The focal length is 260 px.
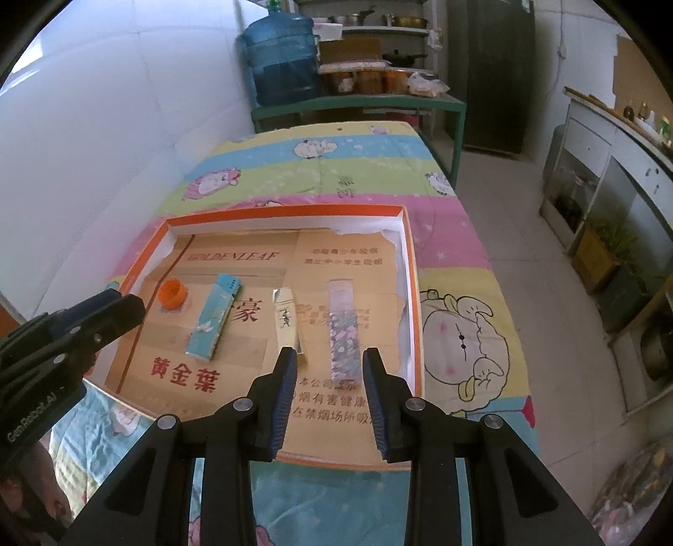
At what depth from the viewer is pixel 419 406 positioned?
7.6 centimetres

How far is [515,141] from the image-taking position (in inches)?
57.04

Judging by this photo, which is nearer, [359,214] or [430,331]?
[430,331]

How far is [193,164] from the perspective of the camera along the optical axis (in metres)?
0.501

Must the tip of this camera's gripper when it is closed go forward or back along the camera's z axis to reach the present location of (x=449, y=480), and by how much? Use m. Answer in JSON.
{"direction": "back", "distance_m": 0.084}

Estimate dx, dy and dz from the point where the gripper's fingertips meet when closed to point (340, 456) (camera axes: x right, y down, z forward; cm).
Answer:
(0.4, 7.3, 1.3)

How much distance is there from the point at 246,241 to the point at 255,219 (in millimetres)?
27

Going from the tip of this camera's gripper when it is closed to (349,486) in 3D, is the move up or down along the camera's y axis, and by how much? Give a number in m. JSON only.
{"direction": "down", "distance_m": 0.090}

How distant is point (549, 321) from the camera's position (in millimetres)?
698

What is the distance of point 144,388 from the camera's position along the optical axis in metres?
0.177

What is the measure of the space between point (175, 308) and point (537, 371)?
0.933 metres

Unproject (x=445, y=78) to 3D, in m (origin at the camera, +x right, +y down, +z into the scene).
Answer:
(0.866, -1.602, 1.365)

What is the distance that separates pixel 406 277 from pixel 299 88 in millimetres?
924

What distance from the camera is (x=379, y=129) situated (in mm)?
501

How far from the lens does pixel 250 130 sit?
79.5 centimetres

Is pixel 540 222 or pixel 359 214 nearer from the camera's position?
pixel 359 214

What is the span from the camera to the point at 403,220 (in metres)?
0.242

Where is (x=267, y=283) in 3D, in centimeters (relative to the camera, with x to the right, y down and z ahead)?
(-6.0, -0.3, 23.5)

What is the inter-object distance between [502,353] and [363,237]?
0.174m

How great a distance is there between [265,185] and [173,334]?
0.260m

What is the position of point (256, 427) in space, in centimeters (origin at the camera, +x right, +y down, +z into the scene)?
(-2.4, 4.5, 7.2)

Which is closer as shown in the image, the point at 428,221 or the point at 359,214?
the point at 359,214

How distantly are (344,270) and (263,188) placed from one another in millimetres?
212

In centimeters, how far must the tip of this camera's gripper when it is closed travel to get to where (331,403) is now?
5.7

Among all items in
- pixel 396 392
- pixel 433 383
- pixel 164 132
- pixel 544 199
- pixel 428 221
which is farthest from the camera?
pixel 544 199

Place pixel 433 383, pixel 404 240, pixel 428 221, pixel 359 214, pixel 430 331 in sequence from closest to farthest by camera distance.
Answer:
pixel 433 383 → pixel 430 331 → pixel 404 240 → pixel 359 214 → pixel 428 221

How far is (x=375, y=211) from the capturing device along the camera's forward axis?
0.830 ft
